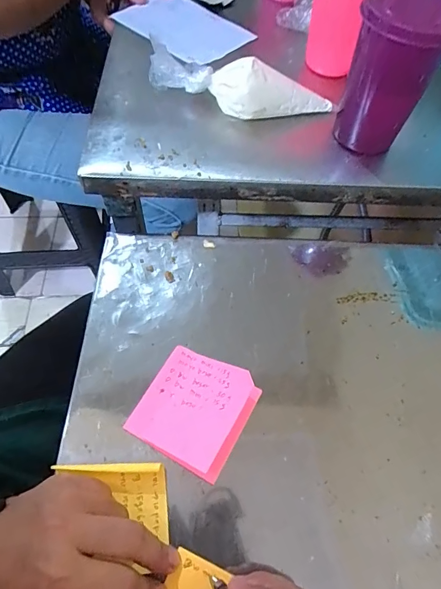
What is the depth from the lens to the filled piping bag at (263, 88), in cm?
39.8
